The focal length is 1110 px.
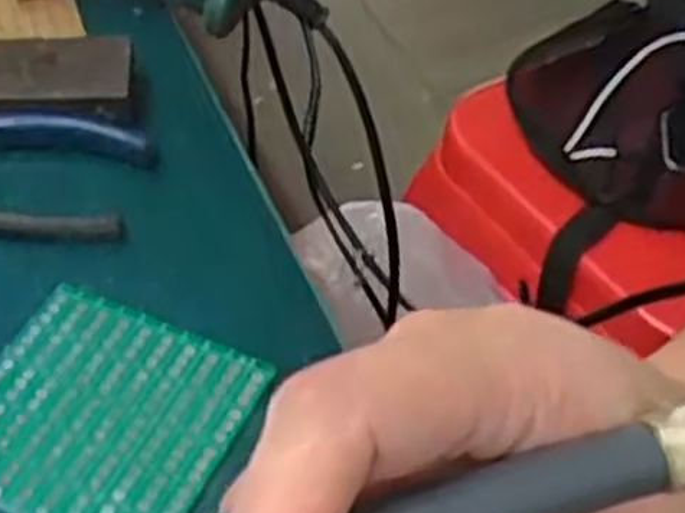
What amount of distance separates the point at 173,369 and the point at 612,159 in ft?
1.695

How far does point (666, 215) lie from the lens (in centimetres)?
72.7

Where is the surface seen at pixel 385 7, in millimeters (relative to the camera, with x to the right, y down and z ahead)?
(61, -363, 1638)

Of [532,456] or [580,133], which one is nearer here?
[532,456]

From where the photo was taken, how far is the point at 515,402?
18.9 centimetres

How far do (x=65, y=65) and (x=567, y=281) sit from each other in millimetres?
439

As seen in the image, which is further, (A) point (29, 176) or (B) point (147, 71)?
(B) point (147, 71)

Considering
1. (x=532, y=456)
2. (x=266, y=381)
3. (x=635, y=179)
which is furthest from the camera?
(x=635, y=179)

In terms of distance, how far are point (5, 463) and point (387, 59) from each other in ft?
4.413

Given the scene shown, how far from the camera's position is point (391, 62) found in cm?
157.3

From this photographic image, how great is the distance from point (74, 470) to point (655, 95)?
24.19 inches

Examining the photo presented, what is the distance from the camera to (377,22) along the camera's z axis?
158.4 cm

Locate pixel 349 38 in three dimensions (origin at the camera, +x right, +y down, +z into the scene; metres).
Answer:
(0.008, -0.304, 1.559)

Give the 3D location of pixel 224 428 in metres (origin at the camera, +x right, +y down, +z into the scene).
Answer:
(-0.031, 0.045, 0.284)

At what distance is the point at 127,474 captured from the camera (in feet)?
0.897

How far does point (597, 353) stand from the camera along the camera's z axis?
0.653ft

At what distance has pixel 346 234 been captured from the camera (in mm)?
596

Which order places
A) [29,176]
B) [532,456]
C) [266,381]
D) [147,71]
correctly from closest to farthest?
[532,456] → [266,381] → [29,176] → [147,71]

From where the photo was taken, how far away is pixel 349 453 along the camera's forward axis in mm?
171

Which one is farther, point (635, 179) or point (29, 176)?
point (635, 179)

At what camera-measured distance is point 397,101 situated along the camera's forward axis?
1594 millimetres

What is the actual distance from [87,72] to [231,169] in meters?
0.058

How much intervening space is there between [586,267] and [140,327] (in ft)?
1.538
